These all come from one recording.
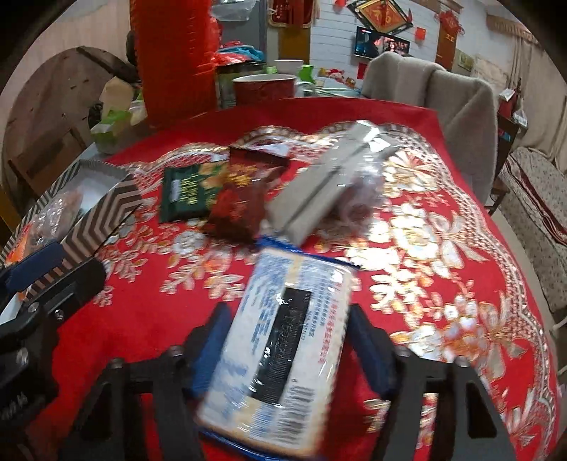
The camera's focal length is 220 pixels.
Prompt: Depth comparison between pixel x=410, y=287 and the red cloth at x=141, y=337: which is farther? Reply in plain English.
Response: Of pixel x=410, y=287 and the red cloth at x=141, y=337, the one with the larger depth is pixel x=410, y=287.

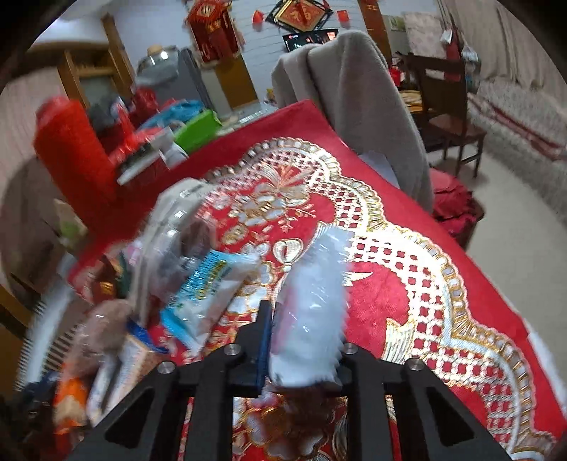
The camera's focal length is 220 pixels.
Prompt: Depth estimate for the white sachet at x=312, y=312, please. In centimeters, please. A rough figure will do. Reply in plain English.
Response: The z-distance from the camera to the white sachet at x=312, y=312 is 8 cm.

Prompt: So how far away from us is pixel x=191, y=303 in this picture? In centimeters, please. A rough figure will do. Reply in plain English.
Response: Pixel x=191, y=303 appears at a camera distance of 14 cm.

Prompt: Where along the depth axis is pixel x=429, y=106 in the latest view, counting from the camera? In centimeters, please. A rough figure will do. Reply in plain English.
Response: The distance from the camera to pixel x=429, y=106 in the latest view is 101 cm.

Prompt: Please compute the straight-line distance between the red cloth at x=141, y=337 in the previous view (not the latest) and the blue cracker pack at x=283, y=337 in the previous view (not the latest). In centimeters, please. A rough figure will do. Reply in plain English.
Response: The distance separating the red cloth at x=141, y=337 in the previous view (not the latest) and the blue cracker pack at x=283, y=337 in the previous view (not the latest) is roughly 10 cm.

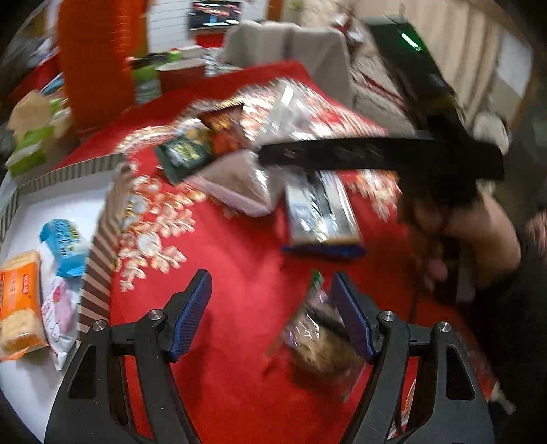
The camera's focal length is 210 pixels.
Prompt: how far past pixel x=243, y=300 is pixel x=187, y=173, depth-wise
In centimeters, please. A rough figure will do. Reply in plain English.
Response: The extra depth of pixel x=187, y=173 over pixel x=243, y=300 is 6 cm.

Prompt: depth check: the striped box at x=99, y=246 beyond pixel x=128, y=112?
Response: No

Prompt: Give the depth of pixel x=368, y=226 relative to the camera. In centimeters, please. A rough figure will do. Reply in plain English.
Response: From the lens, pixel x=368, y=226 is about 19 cm away.

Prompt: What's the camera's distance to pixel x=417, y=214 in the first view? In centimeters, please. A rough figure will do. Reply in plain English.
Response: Pixel x=417, y=214 in the first view is at a depth of 18 cm.

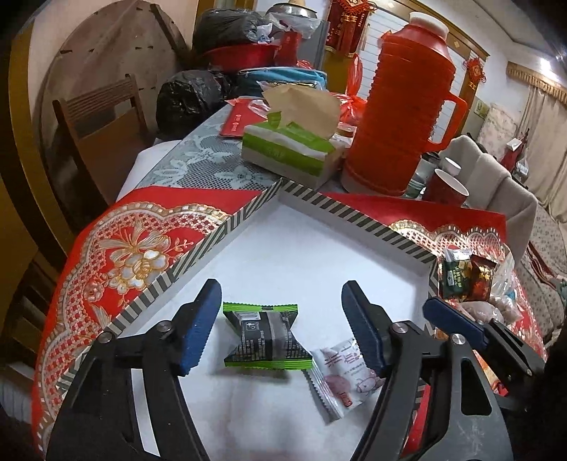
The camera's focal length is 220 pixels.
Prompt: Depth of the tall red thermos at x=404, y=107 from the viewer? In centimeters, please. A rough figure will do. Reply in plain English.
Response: The image puts the tall red thermos at x=404, y=107 at a depth of 24 cm.

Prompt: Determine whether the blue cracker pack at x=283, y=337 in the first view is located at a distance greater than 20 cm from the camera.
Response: No

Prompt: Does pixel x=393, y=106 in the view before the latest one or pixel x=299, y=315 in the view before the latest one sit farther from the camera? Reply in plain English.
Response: Between pixel x=393, y=106 in the view before the latest one and pixel x=299, y=315 in the view before the latest one, the more distant from the lens is pixel x=393, y=106 in the view before the latest one.

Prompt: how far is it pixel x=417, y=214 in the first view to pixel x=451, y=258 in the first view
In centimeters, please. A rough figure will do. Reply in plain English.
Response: The direct distance between pixel x=417, y=214 in the first view and pixel x=451, y=258 in the first view works out to 6 cm.

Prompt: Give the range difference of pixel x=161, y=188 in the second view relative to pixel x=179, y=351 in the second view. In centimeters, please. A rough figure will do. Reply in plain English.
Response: How much farther pixel x=161, y=188 in the second view is than pixel x=179, y=351 in the second view from the camera: 12 cm.

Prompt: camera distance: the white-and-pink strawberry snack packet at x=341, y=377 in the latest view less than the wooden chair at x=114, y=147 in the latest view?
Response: Yes

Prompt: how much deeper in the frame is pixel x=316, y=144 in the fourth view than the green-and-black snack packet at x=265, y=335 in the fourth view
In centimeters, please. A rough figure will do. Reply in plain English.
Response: The depth gap between the green-and-black snack packet at x=265, y=335 in the fourth view and the farther pixel x=316, y=144 in the fourth view is 18 cm.

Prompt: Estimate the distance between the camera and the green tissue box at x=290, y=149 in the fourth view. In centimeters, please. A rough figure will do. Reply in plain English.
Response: The green tissue box at x=290, y=149 in the fourth view sits 31 cm from the camera.

